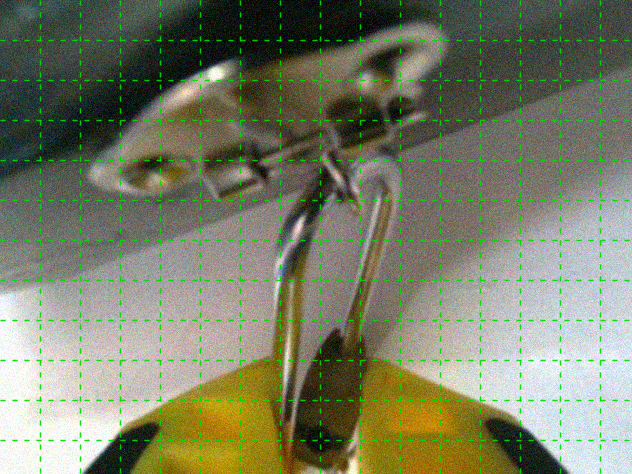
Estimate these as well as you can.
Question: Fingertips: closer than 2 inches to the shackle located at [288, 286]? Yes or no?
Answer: yes

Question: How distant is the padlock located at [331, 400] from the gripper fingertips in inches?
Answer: approx. 0.5 inches

